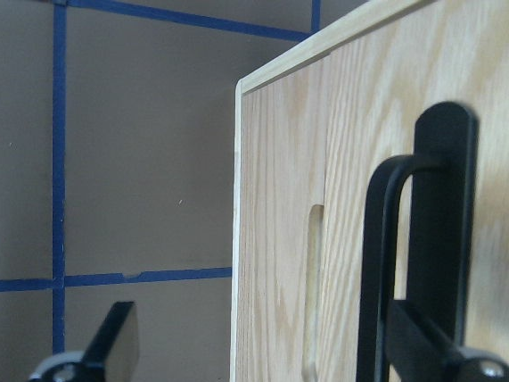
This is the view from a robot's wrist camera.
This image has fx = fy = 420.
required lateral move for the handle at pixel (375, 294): right
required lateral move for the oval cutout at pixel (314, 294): right
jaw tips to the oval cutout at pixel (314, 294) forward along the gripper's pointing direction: 4.2 inches
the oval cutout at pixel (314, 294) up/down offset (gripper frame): down: 1.4 inches
